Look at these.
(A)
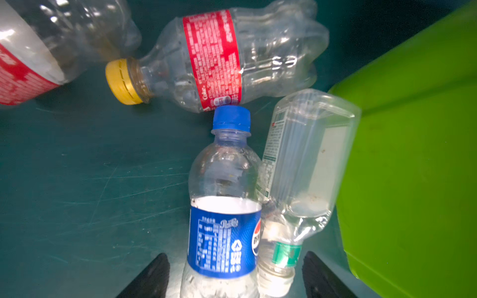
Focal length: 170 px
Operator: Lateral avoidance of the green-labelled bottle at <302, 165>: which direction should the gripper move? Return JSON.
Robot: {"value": "left"}
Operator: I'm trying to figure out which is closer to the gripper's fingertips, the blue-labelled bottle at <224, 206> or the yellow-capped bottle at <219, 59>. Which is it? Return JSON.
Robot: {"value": "blue-labelled bottle"}
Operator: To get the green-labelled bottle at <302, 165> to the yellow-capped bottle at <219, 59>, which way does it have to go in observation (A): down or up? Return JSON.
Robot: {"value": "up"}
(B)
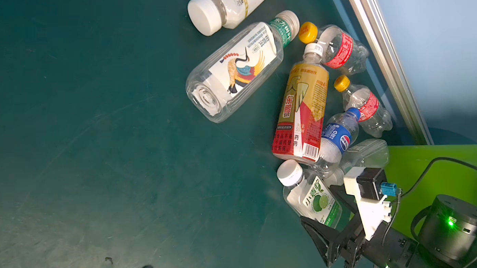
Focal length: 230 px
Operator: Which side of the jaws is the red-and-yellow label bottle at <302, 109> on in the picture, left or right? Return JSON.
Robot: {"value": "right"}
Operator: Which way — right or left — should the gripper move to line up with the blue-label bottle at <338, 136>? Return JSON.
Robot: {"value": "right"}
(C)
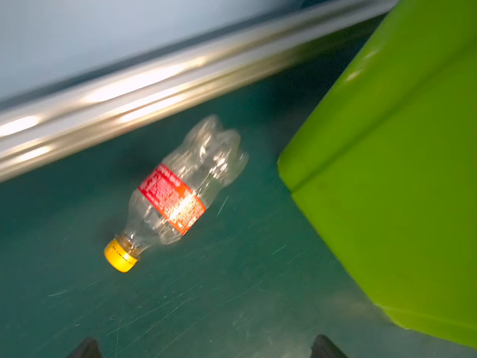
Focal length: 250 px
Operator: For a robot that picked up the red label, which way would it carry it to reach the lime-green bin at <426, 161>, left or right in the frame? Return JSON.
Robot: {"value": "right"}
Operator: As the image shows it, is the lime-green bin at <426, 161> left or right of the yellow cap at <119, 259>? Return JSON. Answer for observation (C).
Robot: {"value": "right"}
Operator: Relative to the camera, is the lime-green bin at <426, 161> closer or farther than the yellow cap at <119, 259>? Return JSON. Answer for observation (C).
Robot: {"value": "closer"}
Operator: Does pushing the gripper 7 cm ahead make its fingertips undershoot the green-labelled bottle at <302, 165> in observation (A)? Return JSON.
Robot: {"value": false}
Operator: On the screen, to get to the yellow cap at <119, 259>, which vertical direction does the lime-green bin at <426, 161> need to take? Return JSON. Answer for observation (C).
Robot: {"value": "down"}
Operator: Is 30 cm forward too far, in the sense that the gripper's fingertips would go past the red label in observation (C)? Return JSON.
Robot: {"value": true}
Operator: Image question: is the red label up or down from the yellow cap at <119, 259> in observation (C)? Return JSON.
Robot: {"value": "up"}
